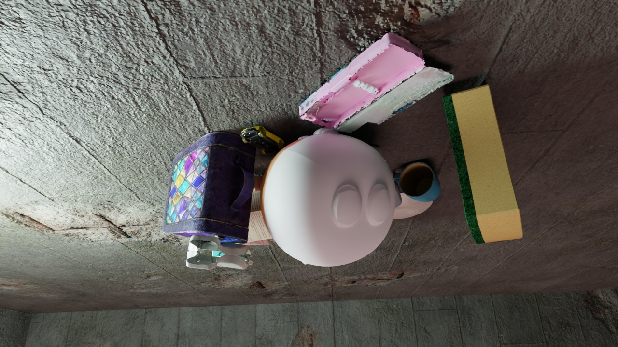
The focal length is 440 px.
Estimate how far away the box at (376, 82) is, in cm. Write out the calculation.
Edges: (303, 119), (420, 49)
Real size ≈ 23.2 cm
Size in the image = √((420 - 303)² + (119 - 49)²) = 136 px
Depth = focal length · real size / size in the image = 440 · 23.2 / 136 = 75.1 cm
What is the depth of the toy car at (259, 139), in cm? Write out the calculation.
Edges: (243, 129), (279, 150)
Real size ≈ 8.2 cm
Size in the image = √((279 - 243)² + (150 - 129)²) = 42 px
Depth = focal length · real size / size in the image = 440 · 8.2 / 42 = 85.9 cm
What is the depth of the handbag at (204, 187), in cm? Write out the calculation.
Edges: (223, 131), (223, 242)
Real size ≈ 22.9 cm
Size in the image = 242 - 131 = 111 px
Depth = focal length · real size / size in the image = 440 · 22.9 / 111 = 90.8 cm
